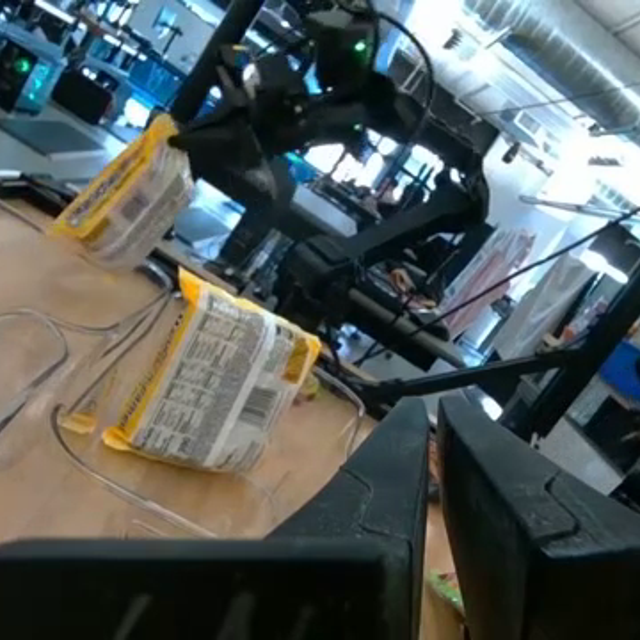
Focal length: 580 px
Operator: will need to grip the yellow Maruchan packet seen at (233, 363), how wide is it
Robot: approx. 91 mm
